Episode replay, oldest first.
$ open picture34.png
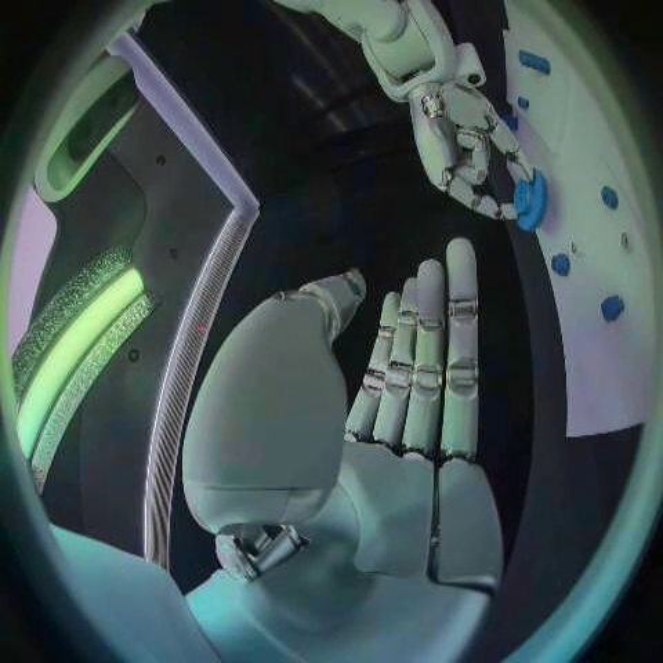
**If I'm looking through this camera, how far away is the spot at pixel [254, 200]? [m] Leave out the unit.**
1.66

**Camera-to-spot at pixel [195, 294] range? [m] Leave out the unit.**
1.28

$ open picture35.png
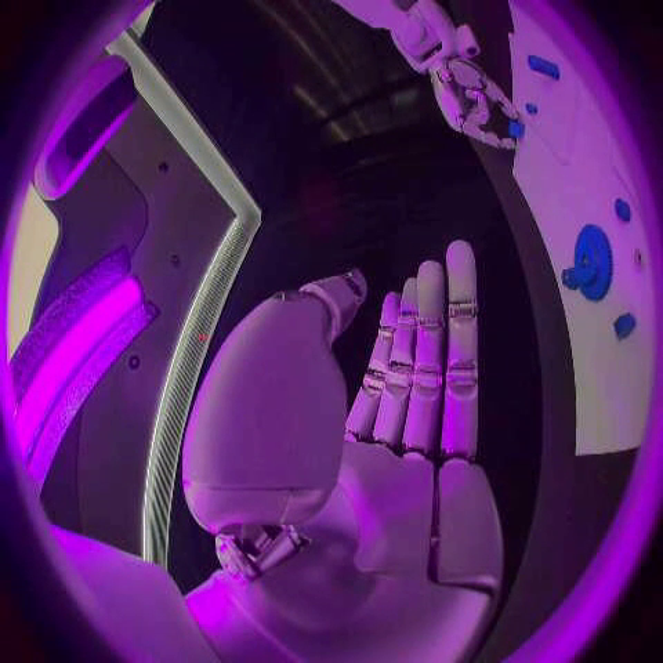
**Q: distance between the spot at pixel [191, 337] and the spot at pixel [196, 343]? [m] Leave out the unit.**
0.06

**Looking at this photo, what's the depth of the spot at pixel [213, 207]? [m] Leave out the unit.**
1.35

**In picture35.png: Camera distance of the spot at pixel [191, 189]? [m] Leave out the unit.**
1.15

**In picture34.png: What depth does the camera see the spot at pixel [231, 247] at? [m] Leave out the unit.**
1.49

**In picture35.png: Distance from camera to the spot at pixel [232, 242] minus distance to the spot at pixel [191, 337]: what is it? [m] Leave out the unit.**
0.25

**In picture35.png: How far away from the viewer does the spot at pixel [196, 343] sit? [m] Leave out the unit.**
1.25

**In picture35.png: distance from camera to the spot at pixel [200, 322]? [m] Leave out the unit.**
1.27

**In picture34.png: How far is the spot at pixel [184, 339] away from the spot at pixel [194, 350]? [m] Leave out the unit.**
0.11

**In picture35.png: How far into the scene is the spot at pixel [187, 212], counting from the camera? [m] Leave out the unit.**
1.15

